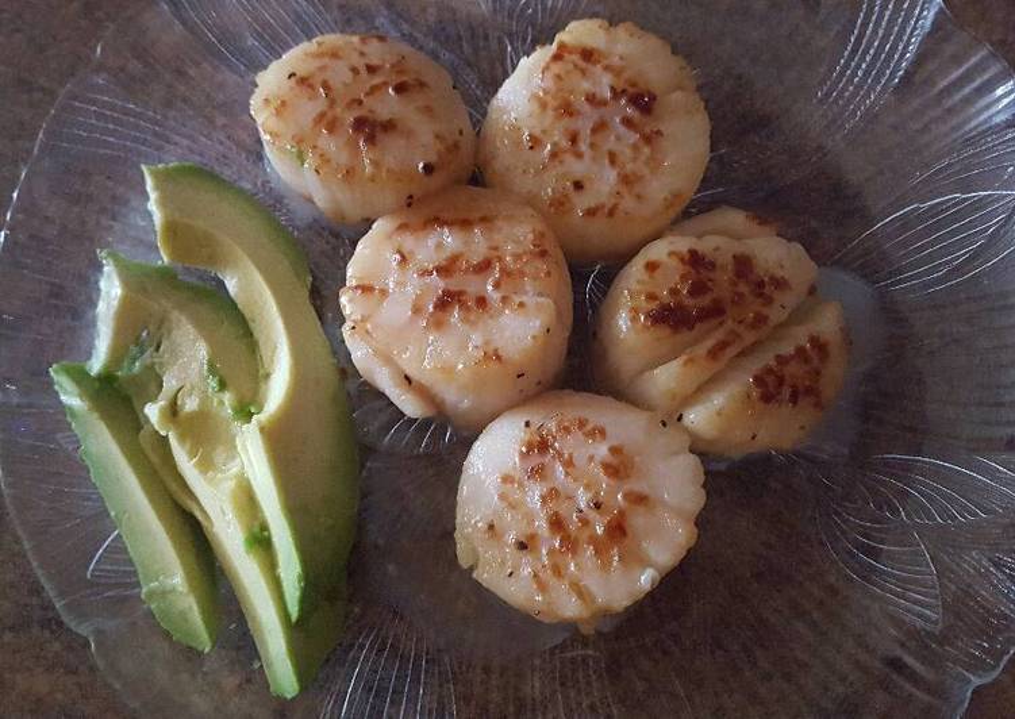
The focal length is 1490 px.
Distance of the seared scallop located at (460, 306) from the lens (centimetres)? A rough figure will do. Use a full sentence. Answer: The distance from the camera to the seared scallop located at (460, 306) is 25 centimeters.
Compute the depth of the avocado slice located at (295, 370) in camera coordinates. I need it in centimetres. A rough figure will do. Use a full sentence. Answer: The distance between the lens and the avocado slice located at (295, 370) is 25 centimeters.
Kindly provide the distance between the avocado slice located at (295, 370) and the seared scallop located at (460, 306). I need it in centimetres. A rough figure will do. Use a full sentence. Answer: Taking depth into account, the avocado slice located at (295, 370) and the seared scallop located at (460, 306) are 3 centimeters apart.
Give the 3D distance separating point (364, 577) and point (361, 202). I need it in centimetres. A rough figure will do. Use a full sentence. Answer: The 3D distance between point (364, 577) and point (361, 202) comes to 7 centimeters.
